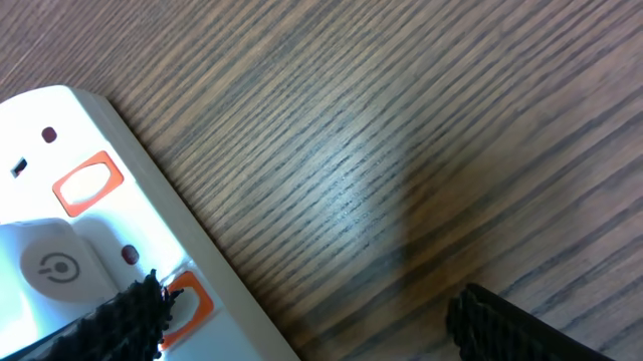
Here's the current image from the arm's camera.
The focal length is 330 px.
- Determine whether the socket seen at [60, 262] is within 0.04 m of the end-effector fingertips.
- Nope.
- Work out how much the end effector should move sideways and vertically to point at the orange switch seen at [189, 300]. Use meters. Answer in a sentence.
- Getting the TCP in line with the orange switch seen at [189, 300] takes 0.042 m to the left and 0.008 m down.
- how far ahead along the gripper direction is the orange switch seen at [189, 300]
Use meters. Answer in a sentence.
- Measured along the approach axis, the fingertips are short of the orange switch seen at [189, 300] by 0.007 m.
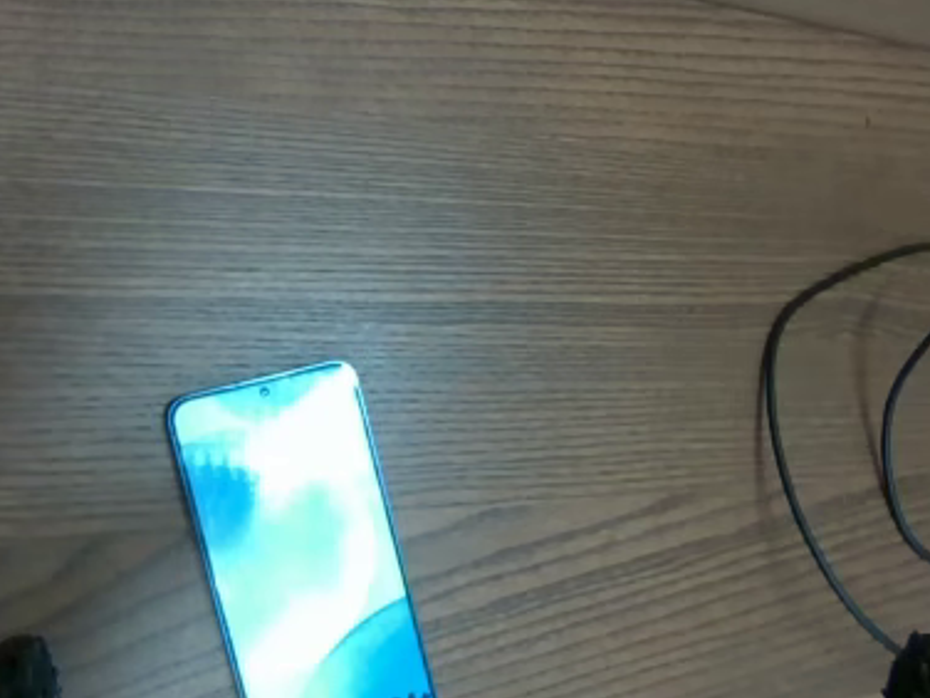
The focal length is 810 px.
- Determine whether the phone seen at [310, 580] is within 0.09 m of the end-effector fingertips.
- Nope.
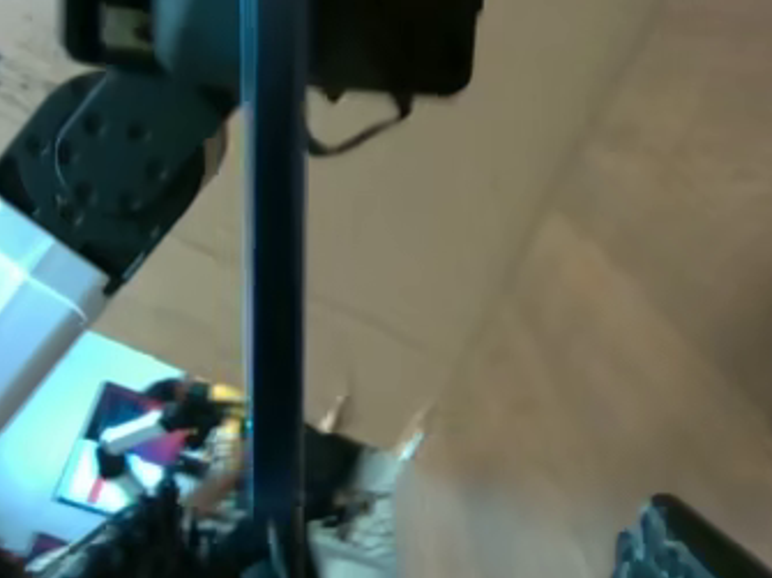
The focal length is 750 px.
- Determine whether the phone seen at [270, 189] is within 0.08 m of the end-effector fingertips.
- Yep.
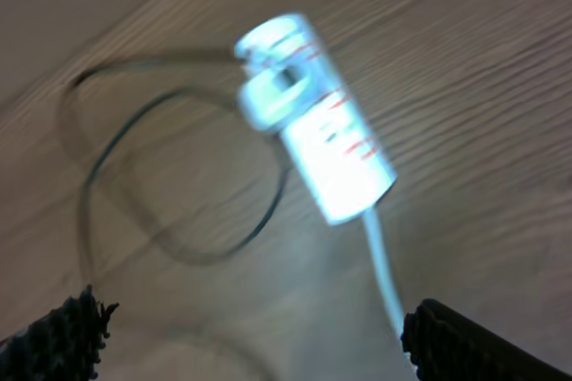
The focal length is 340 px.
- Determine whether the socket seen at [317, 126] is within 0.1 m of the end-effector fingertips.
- Nope.
